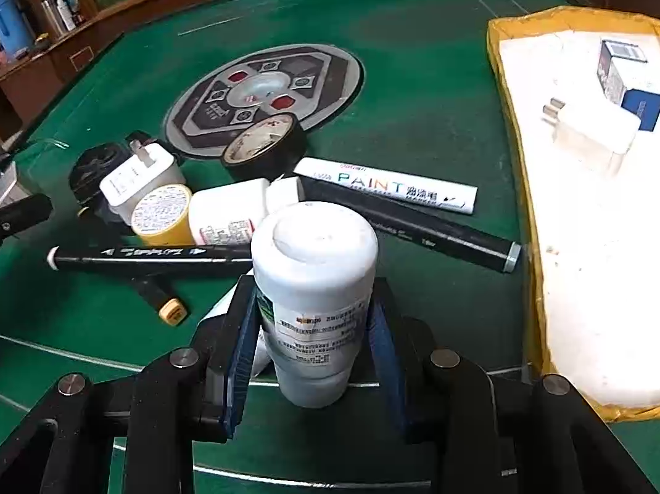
To push the yellow tape roll at pixel <160, 220> off the nearer of the photo's left and right edges, which side of it do I poke, right or left?
right
If you average the pixel positions of the white pill bottle at pixel <314, 254> and the yellow tape roll at pixel <160, 220>, is the result to the right or left of the yellow tape roll at pixel <160, 220>?
right
With fake shallow focus locked on the nearest part of the scene, which of the white pill bottle at pixel <314, 254> or the yellow tape roll at pixel <160, 220> would look softer?
the yellow tape roll
Suppose a lens blur is added that grows stronger with distance from the camera. Which of the white pill bottle at pixel <314, 254> or the yellow tape roll at pixel <160, 220> would be more blurred?
the yellow tape roll
